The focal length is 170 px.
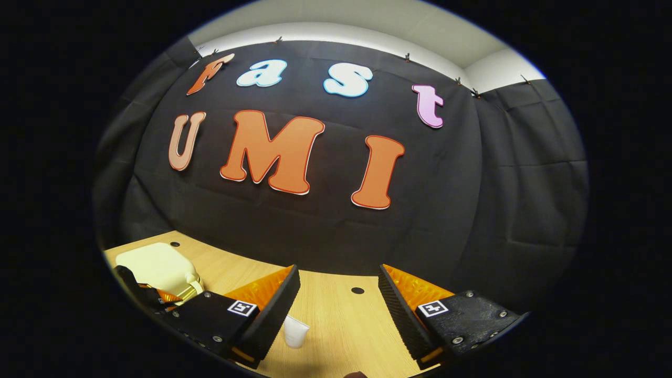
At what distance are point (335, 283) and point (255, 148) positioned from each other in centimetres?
64.7

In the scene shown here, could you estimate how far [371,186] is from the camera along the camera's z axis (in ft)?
1.976

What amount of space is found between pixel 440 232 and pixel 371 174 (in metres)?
0.467

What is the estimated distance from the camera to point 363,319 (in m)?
0.363

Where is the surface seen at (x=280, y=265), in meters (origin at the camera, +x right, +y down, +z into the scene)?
(-0.234, 0.340, 0.607)

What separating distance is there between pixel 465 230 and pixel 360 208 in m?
0.617

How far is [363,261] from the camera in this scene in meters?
0.640

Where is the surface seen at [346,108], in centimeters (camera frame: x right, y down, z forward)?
(3.8, -36.5, 56.8)

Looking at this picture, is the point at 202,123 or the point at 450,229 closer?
the point at 202,123

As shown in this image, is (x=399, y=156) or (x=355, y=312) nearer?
(x=355, y=312)

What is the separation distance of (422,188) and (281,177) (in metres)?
0.558

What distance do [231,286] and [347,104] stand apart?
0.842 metres

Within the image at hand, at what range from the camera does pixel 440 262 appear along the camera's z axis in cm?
68.1

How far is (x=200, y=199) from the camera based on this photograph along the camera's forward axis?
1.705 feet

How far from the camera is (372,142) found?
59.0 cm

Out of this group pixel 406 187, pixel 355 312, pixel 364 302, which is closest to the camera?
pixel 355 312

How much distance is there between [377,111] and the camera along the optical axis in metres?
0.585

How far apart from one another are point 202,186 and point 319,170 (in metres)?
0.484

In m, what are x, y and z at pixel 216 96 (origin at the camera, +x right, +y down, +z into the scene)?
(-0.548, -0.496, 0.484)

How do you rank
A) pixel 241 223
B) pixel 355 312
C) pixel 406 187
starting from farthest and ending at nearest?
pixel 406 187
pixel 241 223
pixel 355 312

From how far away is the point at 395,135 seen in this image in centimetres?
60.4

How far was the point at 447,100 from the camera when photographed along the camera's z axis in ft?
2.043

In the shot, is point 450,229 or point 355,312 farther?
point 450,229
